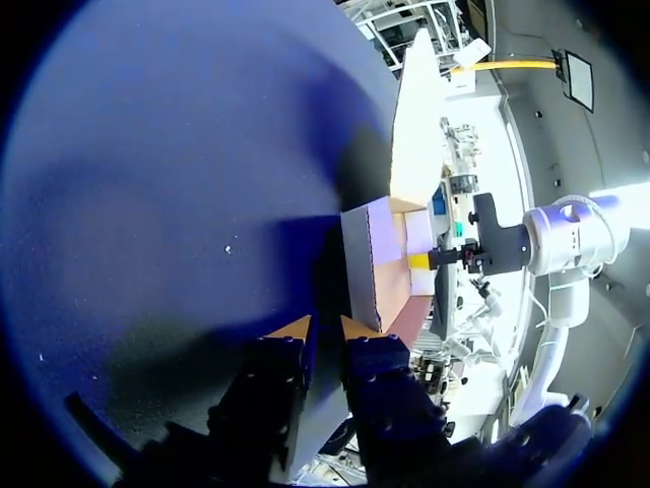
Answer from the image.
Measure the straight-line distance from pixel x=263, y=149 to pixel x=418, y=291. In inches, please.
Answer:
About 12.1 inches apart.
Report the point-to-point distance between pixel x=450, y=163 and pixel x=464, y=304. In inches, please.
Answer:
Close to 113.7 inches.
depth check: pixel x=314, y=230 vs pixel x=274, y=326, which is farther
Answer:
That's pixel x=314, y=230.
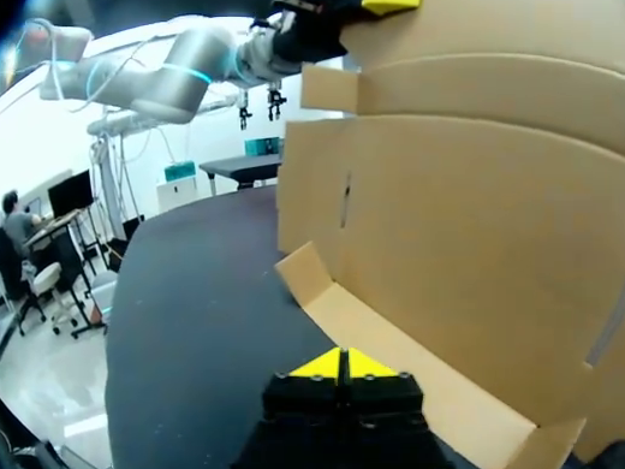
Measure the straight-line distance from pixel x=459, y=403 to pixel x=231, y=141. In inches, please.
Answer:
About 123.1 inches apart.
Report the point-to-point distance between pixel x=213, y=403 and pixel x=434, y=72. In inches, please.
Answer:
Close to 9.3 inches.
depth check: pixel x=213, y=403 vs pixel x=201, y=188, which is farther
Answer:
That's pixel x=201, y=188.
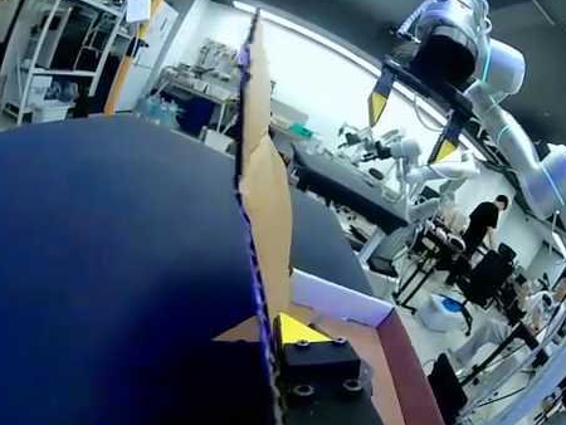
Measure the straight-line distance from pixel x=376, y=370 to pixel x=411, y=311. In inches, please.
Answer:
About 94.5 inches apart.
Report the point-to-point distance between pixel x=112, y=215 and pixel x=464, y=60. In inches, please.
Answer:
Close to 17.3 inches.
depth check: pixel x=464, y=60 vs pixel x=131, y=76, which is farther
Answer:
That's pixel x=131, y=76.
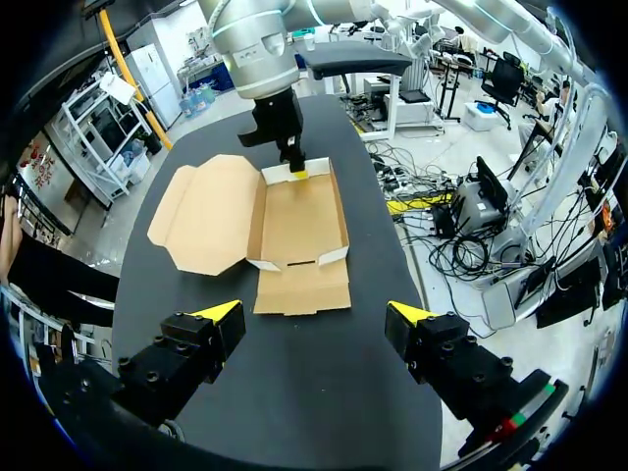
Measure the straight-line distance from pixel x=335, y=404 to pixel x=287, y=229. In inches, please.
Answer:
About 11.4 inches apart.
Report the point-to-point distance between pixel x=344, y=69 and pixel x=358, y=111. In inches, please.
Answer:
Close to 34.5 inches.
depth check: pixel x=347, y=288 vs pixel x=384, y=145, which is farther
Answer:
That's pixel x=384, y=145.
